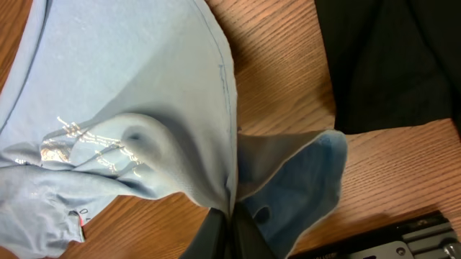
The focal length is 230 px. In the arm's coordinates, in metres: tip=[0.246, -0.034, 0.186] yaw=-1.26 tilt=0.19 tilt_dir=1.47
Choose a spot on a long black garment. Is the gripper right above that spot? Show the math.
Long black garment: at (392, 38)
Going straight down, the gripper lands at: (258, 101)
Gap right in the picture ≈ 0.123 m
Gap up in the picture ≈ 0.071 m
Picture right, in the arm's axes = (cos(yaw), sin(yaw)) = (cos(-1.26), sin(-1.26)) = (0.306, -0.952)
Picture up, in the arm's axes = (-sin(yaw), cos(yaw)) = (0.952, 0.306)
Move = gap right * picture right + gap up * picture up = 0.123 * (0.306, -0.952) + 0.071 * (0.952, 0.306) = (0.105, -0.095) m
Target = tip + move = (0.246, -0.034) + (0.105, -0.095) = (0.351, -0.129) m
Length of the move = sqrt(0.105^2 + (-0.095)^2) = 0.142 m
Lined up (within 0.02 m)? 0.142 >= 0.02, so no
